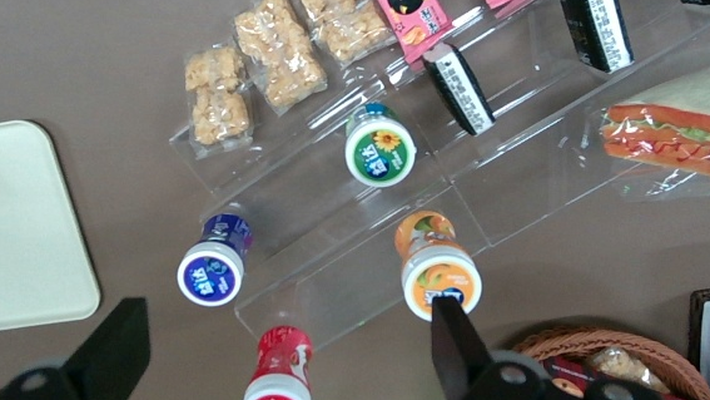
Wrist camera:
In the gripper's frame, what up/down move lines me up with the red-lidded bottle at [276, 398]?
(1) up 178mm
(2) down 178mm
2
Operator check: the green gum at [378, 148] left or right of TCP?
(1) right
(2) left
1
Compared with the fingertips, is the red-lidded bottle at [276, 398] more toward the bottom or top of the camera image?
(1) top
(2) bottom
2
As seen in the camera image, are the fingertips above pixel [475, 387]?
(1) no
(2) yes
2
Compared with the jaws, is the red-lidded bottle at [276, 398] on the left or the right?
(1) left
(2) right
1
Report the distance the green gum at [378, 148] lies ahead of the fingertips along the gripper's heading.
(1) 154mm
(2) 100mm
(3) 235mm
3
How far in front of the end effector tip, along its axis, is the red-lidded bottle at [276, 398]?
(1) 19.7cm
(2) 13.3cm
1
